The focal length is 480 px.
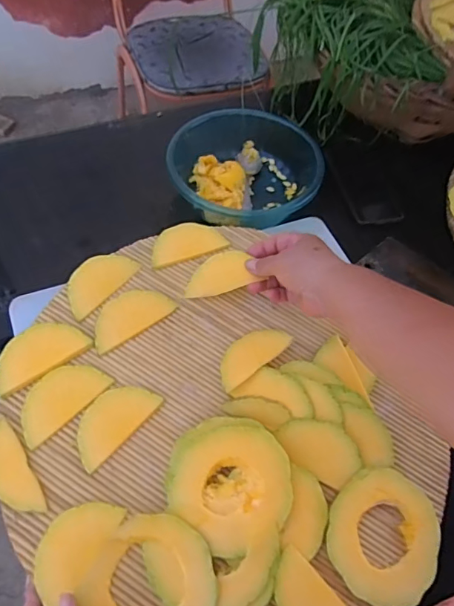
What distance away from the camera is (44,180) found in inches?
28.20

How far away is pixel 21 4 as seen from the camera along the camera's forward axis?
1252 mm

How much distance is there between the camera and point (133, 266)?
0.548m

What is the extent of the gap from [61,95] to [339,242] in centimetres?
118.3

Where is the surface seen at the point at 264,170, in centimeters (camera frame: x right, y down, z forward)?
(6.1, -21.5, 77.5)

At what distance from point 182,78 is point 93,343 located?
0.769m

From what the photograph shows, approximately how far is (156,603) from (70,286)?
315 millimetres

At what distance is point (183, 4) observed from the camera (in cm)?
140.8

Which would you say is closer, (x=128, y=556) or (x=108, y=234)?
(x=128, y=556)

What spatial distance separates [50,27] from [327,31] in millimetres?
967

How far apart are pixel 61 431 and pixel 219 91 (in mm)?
876

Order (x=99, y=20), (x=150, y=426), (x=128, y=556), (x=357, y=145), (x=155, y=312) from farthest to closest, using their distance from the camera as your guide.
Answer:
1. (x=99, y=20)
2. (x=357, y=145)
3. (x=155, y=312)
4. (x=150, y=426)
5. (x=128, y=556)

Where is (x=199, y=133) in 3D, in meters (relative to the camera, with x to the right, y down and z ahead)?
(-0.044, -0.269, 0.758)

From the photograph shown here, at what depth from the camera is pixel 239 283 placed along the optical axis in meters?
0.528

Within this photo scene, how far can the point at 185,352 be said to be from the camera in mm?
513

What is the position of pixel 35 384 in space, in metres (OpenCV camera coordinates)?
(-0.187, 0.080, 0.469)

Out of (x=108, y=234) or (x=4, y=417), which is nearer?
(x=4, y=417)

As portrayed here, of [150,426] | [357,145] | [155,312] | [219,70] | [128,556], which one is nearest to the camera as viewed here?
[128,556]

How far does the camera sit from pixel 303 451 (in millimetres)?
472

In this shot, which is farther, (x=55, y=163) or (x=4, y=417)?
(x=55, y=163)

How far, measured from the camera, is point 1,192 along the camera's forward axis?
0.691 m

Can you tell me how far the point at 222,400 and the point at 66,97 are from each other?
134.2 cm

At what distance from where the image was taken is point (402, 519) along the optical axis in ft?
1.529
